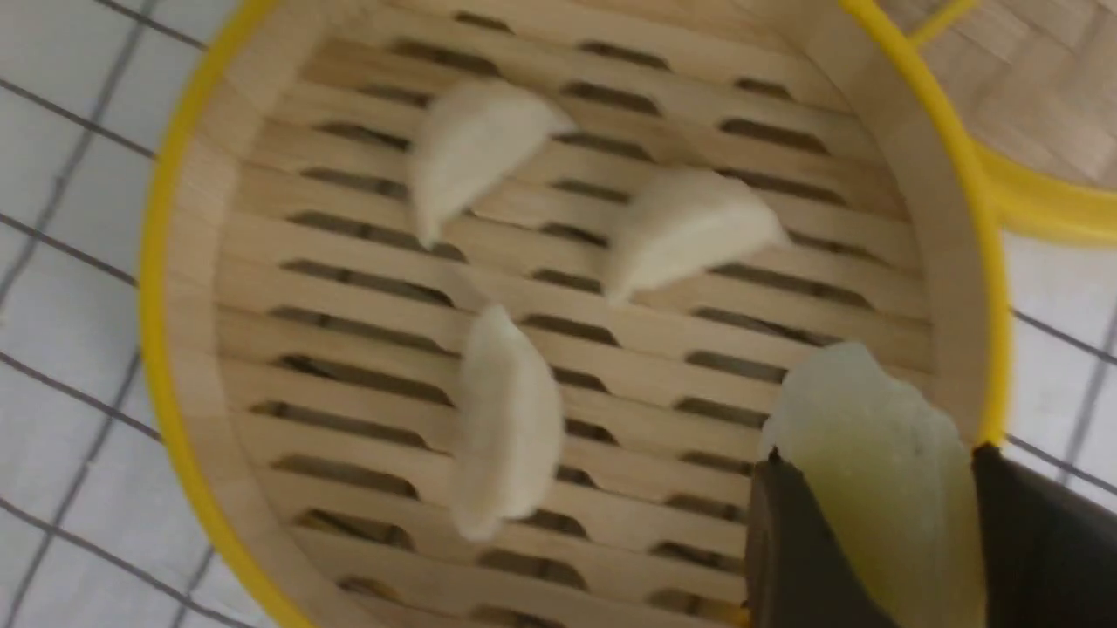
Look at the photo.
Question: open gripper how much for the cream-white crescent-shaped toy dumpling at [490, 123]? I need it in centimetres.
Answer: 3.0cm

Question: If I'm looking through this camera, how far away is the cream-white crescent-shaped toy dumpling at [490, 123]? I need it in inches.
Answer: 9.3in

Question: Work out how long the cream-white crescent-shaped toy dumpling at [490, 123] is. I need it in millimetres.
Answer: 48mm

